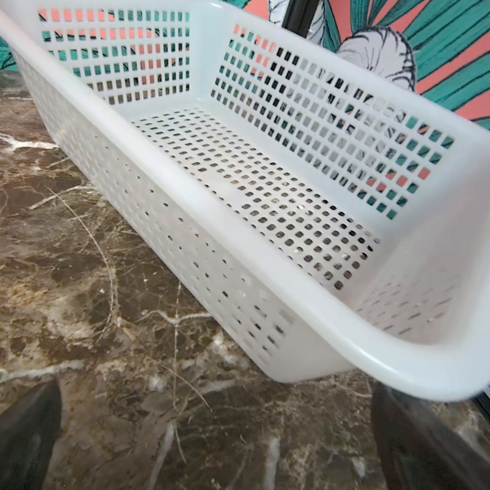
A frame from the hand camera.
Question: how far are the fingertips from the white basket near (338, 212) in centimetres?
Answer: 24.8

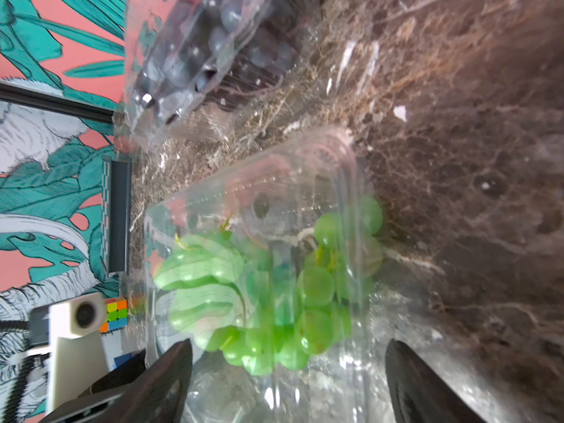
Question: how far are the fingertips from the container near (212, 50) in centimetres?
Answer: 13.5

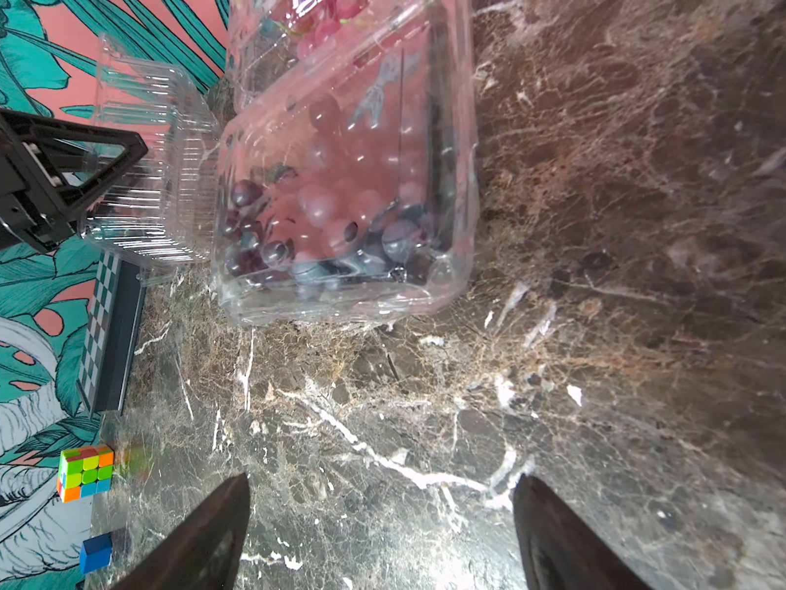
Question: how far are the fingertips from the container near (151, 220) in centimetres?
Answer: 28.8

